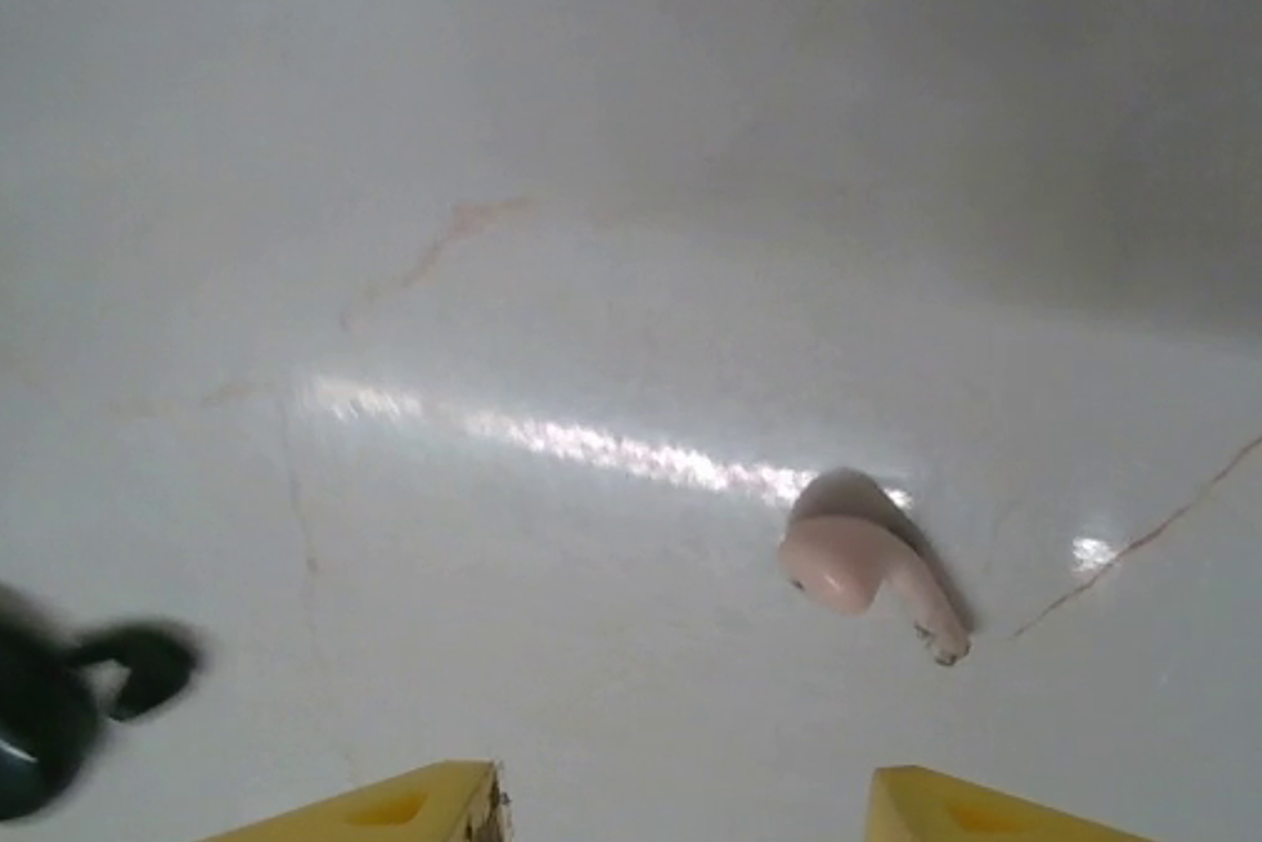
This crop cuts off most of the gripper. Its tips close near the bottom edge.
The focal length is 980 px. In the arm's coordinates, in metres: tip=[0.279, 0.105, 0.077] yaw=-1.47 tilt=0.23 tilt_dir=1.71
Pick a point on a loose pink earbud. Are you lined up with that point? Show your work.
Loose pink earbud: at (868, 562)
Spot straight below the gripper: (778, 498)
Gap right in the picture ≈ 0.015 m
Gap up in the picture ≈ -0.005 m
Picture right, in the arm's axes = (cos(yaw), sin(yaw)) = (cos(-1.47), sin(-1.47)) = (0.101, -0.995)
Picture up, in the arm's axes = (-sin(yaw), cos(yaw)) = (0.995, 0.101)
Move = gap right * picture right + gap up * picture up = 0.015 * (0.101, -0.995) + (-0.005) * (0.995, 0.101) = (-0.003, -0.015) m
Goal = tip + move = (0.279, 0.105) + (-0.003, -0.015) = (0.276, 0.090) m
Distance to move = sqrt((-0.003)^2 + (-0.015)^2) = 0.015 m
Lined up (within 0.02 m)? 0.015 < 0.02, so yes
